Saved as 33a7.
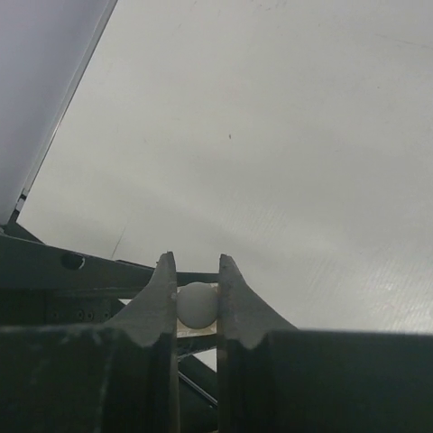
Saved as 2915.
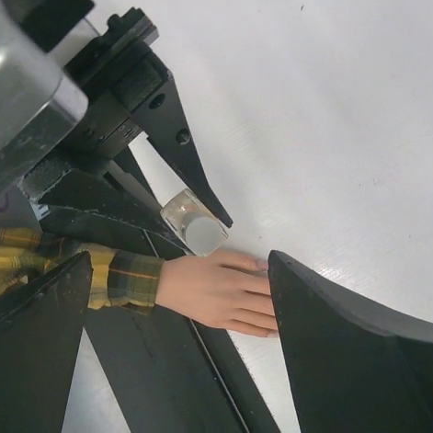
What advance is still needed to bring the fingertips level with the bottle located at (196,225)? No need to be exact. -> 3 cm
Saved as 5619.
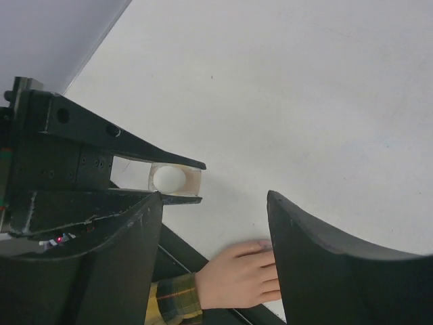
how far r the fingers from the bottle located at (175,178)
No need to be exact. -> 4 cm
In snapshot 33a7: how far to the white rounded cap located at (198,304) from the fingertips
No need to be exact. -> 3 cm
